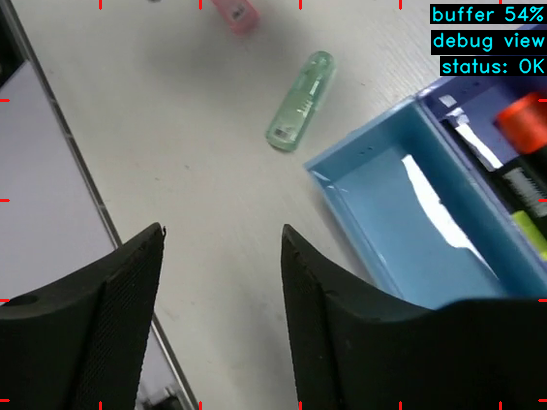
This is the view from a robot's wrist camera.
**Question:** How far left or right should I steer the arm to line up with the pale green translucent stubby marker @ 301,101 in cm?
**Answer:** I'd say 5.7 cm to the right.

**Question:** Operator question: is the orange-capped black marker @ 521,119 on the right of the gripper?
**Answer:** Yes.

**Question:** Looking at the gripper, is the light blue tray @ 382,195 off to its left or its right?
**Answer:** Right!

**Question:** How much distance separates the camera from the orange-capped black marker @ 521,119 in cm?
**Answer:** About 23.8 cm from the camera.

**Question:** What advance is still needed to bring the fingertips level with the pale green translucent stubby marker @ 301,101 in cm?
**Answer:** Looks like 16.8 cm.

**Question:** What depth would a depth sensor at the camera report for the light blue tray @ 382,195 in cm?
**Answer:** Depth: 28.2 cm.

